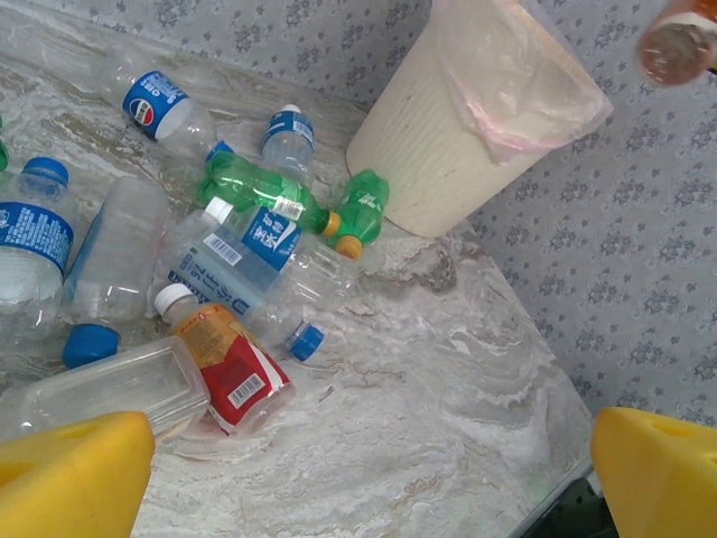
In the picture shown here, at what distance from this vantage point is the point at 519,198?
847 mm

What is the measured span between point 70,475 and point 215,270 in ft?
1.00

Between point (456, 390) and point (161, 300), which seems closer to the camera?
point (161, 300)

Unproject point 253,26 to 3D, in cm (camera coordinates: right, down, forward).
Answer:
(-16.7, -36.8, 66.0)

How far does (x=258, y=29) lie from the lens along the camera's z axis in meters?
0.67

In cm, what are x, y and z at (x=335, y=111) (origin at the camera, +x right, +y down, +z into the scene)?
(-5.0, -28.0, 77.6)

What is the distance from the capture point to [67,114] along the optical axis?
16.93 inches

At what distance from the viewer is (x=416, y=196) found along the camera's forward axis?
627mm

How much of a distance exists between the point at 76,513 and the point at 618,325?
816mm

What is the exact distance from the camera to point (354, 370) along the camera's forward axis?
0.46 metres

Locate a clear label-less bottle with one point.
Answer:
(119, 249)

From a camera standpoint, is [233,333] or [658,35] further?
[658,35]

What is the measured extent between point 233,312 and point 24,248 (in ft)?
0.49

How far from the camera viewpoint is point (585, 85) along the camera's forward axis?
488mm

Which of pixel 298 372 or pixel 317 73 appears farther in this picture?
pixel 317 73

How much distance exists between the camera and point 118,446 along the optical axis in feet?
0.27

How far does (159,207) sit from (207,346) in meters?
0.12

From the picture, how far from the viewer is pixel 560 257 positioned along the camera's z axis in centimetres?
79.6
